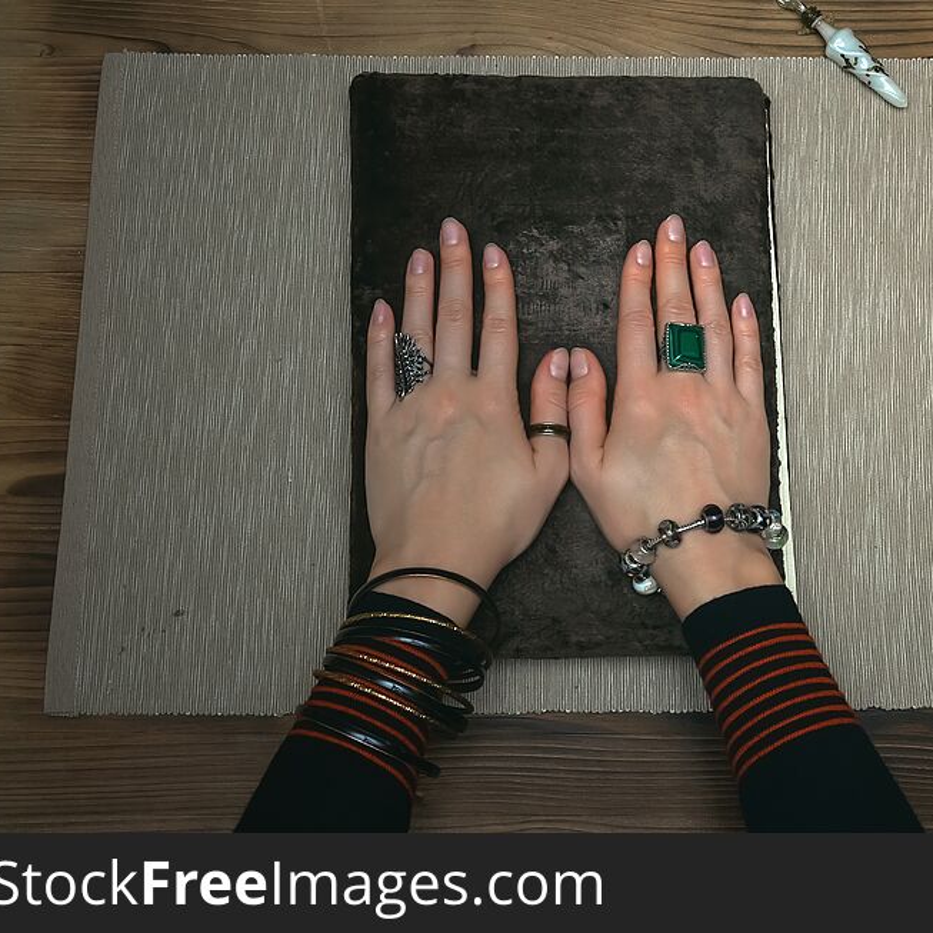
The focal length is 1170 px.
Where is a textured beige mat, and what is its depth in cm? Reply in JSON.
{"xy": [275, 390], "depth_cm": 60.7}
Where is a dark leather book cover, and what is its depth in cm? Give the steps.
Pixel: (560, 263)
Opposite edges: (556, 79), (560, 653)
Size in the image = sqrt((560 - 556)**2 + (653 - 79)**2) = 574 px
True size ~ 29.5 cm
Distance from the camera = focal length * true size / size in the image = 1170 * 29.5 / 574 = 60.1 cm
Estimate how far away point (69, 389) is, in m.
0.614
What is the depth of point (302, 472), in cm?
60.2
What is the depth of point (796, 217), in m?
0.626
